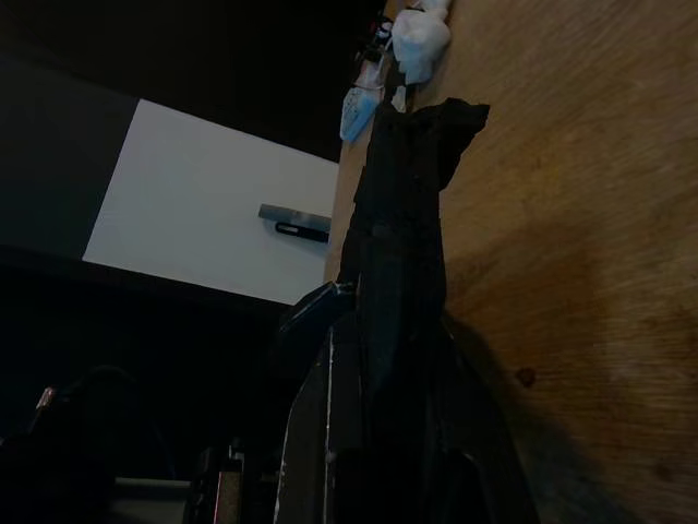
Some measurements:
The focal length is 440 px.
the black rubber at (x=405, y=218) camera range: 8 cm
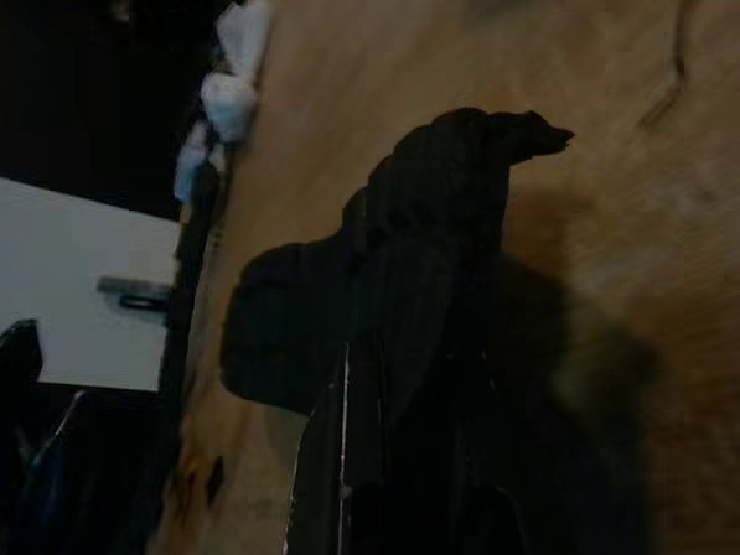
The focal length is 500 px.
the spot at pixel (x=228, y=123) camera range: 44 cm
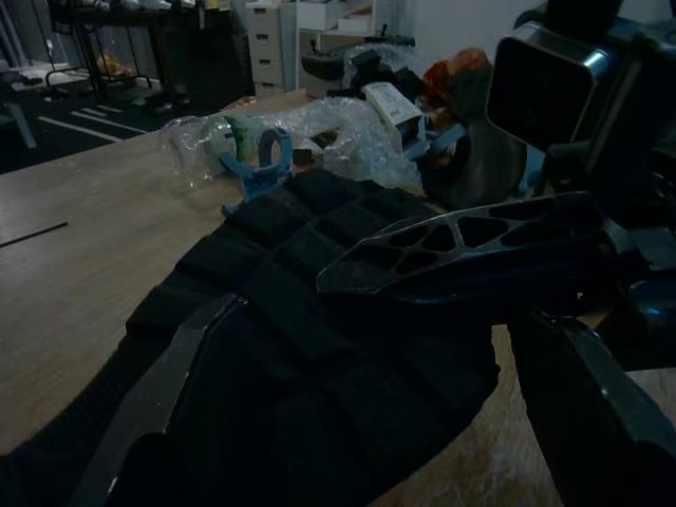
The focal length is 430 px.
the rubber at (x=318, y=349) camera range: 12 cm
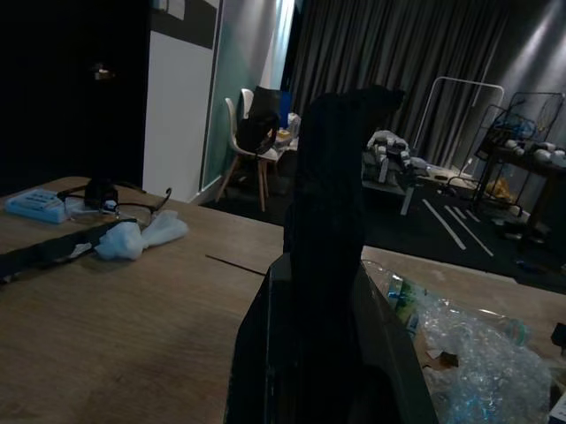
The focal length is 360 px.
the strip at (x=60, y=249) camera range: 42 cm
